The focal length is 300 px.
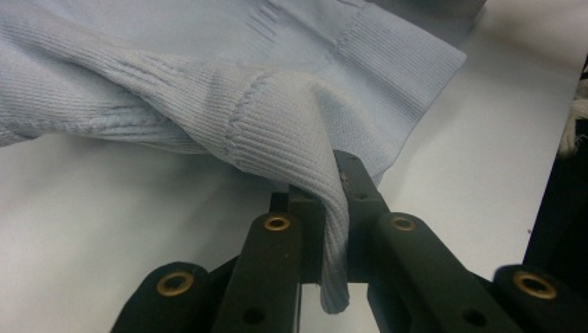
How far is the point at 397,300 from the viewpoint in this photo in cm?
6.4

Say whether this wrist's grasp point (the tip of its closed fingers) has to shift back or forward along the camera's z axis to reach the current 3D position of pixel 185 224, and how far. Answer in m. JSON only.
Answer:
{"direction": "forward", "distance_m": 0.030}

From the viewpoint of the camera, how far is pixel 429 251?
0.207ft

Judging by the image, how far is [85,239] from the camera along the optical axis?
0.14 meters

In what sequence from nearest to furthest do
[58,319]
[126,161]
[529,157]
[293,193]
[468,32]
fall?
[293,193]
[58,319]
[126,161]
[529,157]
[468,32]

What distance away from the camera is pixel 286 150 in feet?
0.28

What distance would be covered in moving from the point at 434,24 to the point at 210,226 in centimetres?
21.2

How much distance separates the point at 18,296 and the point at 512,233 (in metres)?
0.23

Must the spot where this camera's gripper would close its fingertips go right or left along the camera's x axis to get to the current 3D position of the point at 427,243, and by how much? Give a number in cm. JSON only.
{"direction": "right", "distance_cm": 1.9}

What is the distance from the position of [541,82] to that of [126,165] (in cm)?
26.9

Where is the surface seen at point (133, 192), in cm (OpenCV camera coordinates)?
(-7.8, 1.3, 14.7)

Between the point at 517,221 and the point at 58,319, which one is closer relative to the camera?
the point at 58,319

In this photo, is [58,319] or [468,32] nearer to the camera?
[58,319]

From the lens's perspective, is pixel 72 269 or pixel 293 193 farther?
pixel 72 269

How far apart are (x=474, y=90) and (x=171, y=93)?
0.623 feet

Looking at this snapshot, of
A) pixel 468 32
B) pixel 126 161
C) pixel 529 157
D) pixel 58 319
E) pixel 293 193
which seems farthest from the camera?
pixel 468 32

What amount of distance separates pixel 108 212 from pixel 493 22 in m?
0.29

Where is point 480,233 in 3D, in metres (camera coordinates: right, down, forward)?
(0.098, 0.035, 0.156)

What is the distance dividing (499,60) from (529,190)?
0.10 m

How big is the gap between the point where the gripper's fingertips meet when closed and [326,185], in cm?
2.9

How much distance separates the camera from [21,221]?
136 mm

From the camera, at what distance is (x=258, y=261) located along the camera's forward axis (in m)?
0.06

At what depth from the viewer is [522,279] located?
2.30 inches

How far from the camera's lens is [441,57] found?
0.16 metres

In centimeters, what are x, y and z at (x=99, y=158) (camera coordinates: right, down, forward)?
(-9.8, -0.4, 15.2)

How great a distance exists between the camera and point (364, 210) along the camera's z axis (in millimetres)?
81

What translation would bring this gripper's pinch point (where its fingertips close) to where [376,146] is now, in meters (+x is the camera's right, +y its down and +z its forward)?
(0.028, -0.016, 0.026)
